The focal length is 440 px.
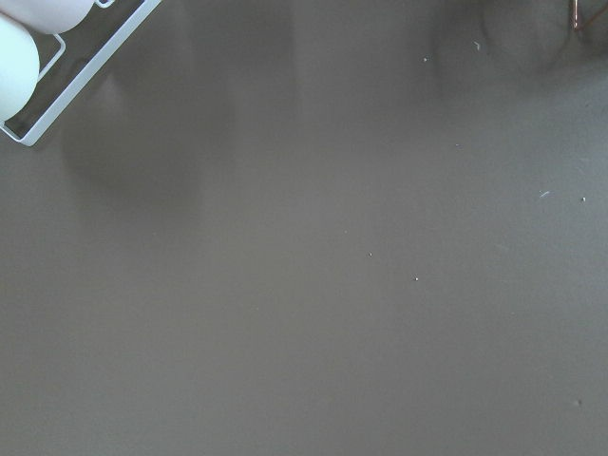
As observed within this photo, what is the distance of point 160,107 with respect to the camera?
0.372 metres

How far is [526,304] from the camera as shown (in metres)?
0.358

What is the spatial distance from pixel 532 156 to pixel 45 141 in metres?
0.407

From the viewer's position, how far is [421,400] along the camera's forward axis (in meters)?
0.353

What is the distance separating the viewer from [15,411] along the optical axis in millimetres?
354

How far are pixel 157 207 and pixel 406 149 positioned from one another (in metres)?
0.212

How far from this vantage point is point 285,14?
37.7 centimetres

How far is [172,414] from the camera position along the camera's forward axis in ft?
1.159

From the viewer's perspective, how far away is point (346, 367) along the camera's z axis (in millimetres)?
355

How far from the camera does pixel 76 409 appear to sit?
1.161ft

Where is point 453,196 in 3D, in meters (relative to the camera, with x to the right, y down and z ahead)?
(0.123, -0.028, 0.365)

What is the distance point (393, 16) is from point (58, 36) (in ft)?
0.915

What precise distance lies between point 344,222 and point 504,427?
20.8 centimetres

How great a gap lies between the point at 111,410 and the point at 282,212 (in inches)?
8.29

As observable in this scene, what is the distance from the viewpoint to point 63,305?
360mm

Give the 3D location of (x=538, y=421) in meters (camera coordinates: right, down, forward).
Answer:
(0.187, 0.153, 0.352)

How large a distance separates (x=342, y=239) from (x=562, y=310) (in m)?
0.187

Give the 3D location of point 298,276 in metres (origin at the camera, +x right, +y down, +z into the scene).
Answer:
(-0.005, 0.038, 0.361)
